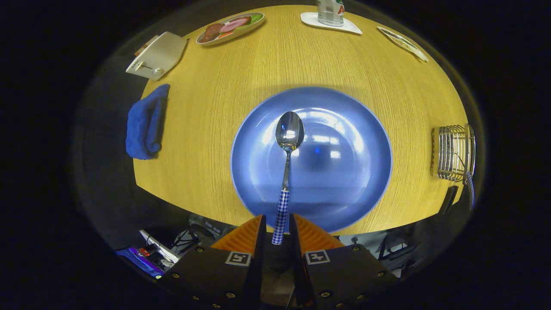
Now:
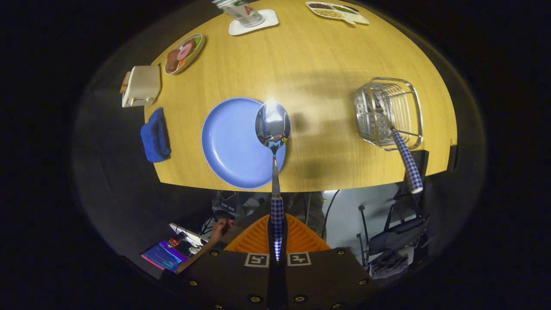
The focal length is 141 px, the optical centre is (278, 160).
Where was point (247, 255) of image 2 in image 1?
on the gripper
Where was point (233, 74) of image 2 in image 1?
[306, 62]
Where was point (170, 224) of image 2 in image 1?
[141, 231]
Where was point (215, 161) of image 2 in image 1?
[244, 182]
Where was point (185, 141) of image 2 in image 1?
[189, 137]
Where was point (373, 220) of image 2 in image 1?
hidden
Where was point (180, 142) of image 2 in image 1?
[178, 138]
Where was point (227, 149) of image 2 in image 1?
[274, 166]
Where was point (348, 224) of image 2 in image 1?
hidden
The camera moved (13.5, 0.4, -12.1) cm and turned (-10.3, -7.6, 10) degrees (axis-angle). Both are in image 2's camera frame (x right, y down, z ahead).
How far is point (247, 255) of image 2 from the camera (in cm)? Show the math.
Same point in image 1: it moves with the camera, so can't triangulate
Depth by eye ≈ 6.3 cm
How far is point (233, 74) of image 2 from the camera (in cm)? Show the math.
Same point in image 1: (306, 62)
Lens distortion: too large to triangulate
Depth by eye ≈ 25.8 cm
